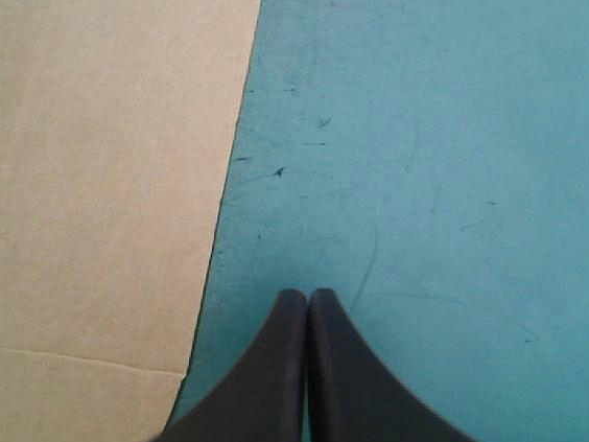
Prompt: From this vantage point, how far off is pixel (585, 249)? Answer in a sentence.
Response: That's 246 millimeters.

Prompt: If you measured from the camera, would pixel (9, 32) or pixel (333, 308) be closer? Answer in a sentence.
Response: Pixel (333, 308) sits closer.

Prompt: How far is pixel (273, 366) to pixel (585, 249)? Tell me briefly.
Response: About 213 millimeters.

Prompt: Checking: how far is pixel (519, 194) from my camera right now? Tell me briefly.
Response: About 248 millimeters.

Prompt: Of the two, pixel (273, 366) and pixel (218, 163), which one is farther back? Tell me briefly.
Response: Pixel (218, 163), I'd say.

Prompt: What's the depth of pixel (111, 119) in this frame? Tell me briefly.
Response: Looks like 245 millimeters.

